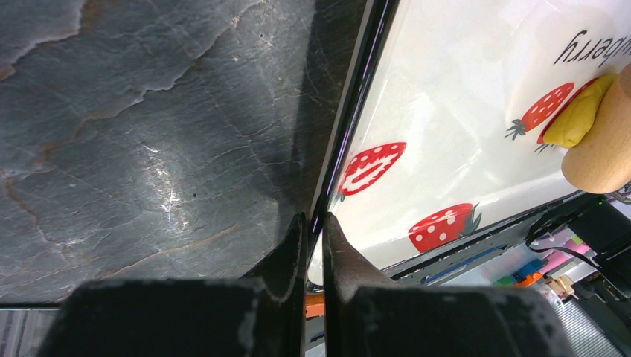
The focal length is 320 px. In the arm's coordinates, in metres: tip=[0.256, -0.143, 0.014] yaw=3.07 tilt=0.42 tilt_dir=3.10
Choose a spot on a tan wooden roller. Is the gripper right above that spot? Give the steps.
Tan wooden roller: at (597, 161)
Where the gripper would land: (307, 202)
Gap right in the picture ≈ 0.180 m
Gap up in the picture ≈ -0.017 m, ignoring height (the point only appears above the landing spot because of the viewpoint)
Picture right, in the arm's axes = (cos(yaw), sin(yaw)) = (cos(3.07), sin(3.07)) = (-0.997, 0.072)
Picture up, in the arm's axes = (-sin(yaw), cos(yaw)) = (-0.072, -0.997)
Move = gap right * picture right + gap up * picture up = 0.180 * (-0.997, 0.072) + (-0.017) * (-0.072, -0.997) = (-0.178, 0.030) m
Goal = tip + move = (0.256, -0.143) + (-0.178, 0.030) = (0.078, -0.113) m
Length of the move = sqrt((-0.178)^2 + 0.030^2) = 0.181 m
Lined up (within 0.02 m)? 0.181 >= 0.02, so no
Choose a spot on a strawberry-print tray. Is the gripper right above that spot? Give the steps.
Strawberry-print tray: at (487, 62)
Where the gripper would land: (307, 202)
Gap right in the picture ≈ 0.082 m
Gap up in the picture ≈ 0.056 m
Picture right, in the arm's axes = (cos(yaw), sin(yaw)) = (cos(3.07), sin(3.07)) = (-0.997, 0.072)
Picture up, in the arm's axes = (-sin(yaw), cos(yaw)) = (-0.072, -0.997)
Move = gap right * picture right + gap up * picture up = 0.082 * (-0.997, 0.072) + 0.056 * (-0.072, -0.997) = (-0.086, -0.050) m
Goal = tip + move = (0.256, -0.143) + (-0.086, -0.050) = (0.170, -0.193) m
Length of the move = sqrt((-0.086)^2 + (-0.050)^2) = 0.099 m
Lined up (within 0.02 m)? 0.099 >= 0.02, so no
